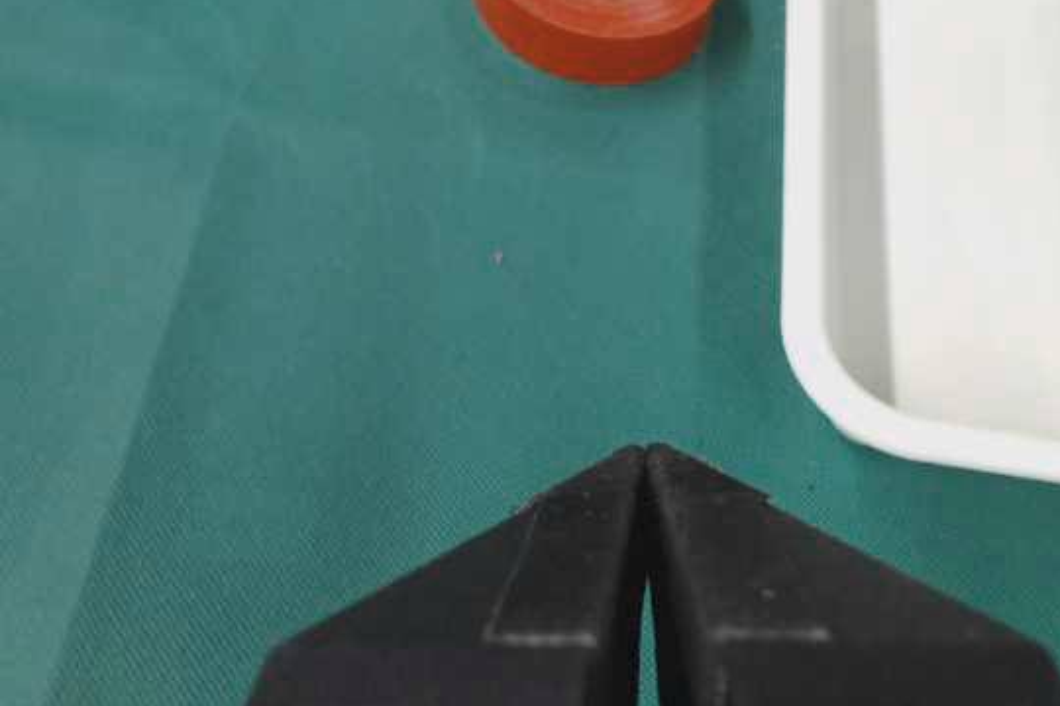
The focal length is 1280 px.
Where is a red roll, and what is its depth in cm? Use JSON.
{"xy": [589, 20], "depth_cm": 34.6}
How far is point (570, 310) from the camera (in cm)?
32.4
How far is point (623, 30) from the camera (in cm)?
34.7
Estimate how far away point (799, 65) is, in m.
0.33
